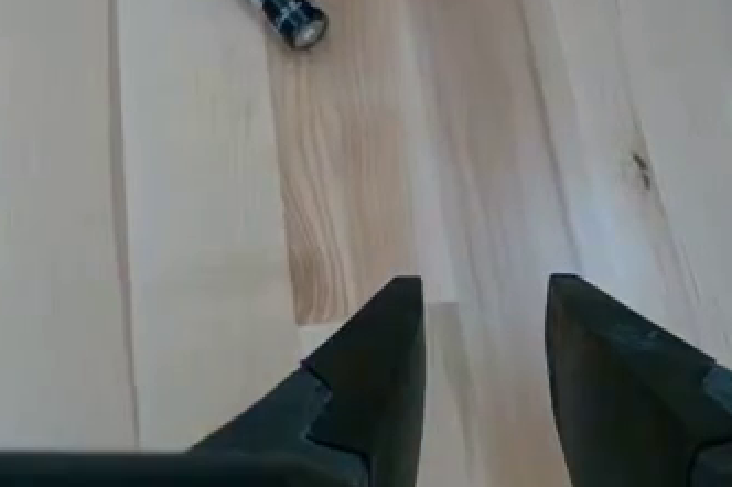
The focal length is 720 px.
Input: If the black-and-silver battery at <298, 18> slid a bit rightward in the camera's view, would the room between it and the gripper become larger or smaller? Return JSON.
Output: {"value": "smaller"}
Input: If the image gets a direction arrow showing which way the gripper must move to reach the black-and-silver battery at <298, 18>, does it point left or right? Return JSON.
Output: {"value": "left"}
